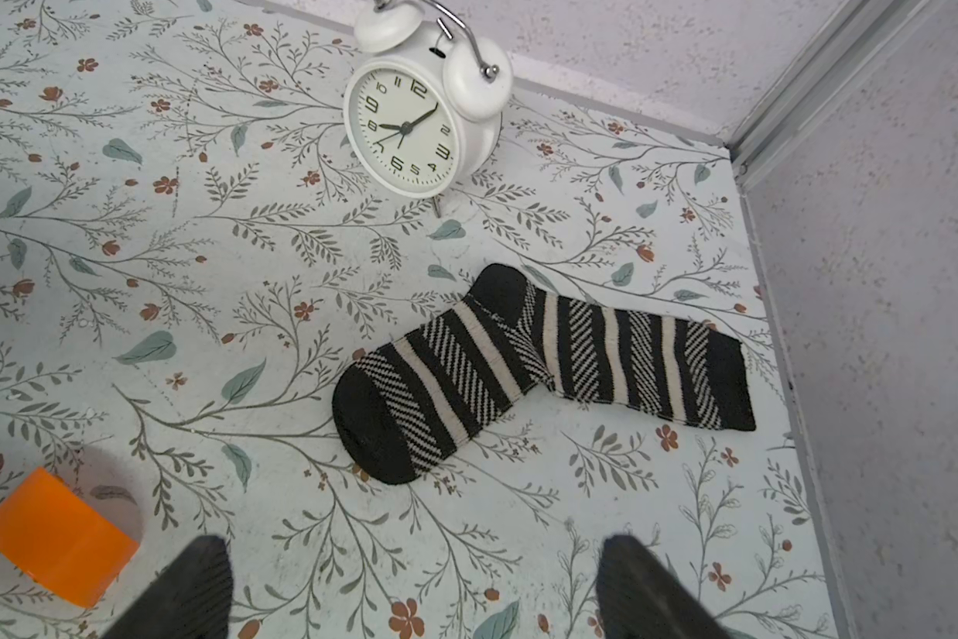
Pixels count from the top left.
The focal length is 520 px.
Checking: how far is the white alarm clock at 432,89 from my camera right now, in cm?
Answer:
33.8 cm
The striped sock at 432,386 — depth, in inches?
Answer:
13.4 in
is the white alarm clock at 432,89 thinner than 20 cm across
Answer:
Yes
